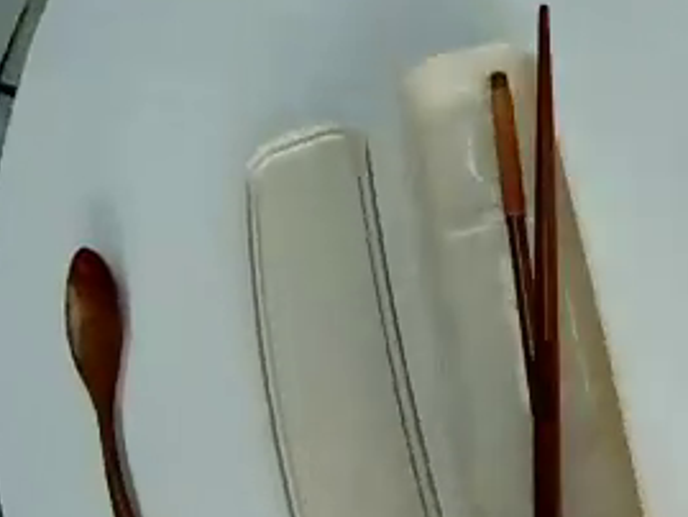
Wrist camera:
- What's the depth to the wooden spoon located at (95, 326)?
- about 23 cm
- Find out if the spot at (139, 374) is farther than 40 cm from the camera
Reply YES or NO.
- NO
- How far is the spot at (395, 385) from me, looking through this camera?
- about 19 cm
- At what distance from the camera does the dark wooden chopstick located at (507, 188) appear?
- about 19 cm
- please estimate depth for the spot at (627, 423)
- about 15 cm
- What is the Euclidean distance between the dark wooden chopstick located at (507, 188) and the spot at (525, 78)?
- about 5 cm
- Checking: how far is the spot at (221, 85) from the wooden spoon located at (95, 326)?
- about 13 cm
